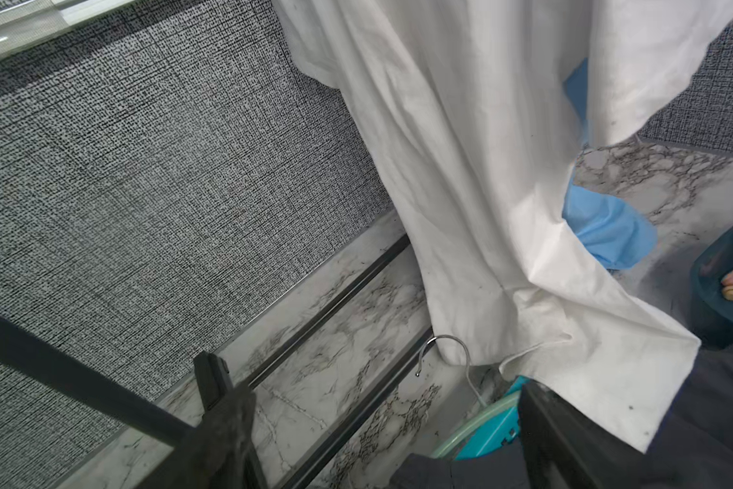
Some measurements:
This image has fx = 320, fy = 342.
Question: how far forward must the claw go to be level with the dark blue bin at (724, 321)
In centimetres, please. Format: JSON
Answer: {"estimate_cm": 17}

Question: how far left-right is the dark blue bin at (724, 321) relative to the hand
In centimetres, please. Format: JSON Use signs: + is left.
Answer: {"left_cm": -33}

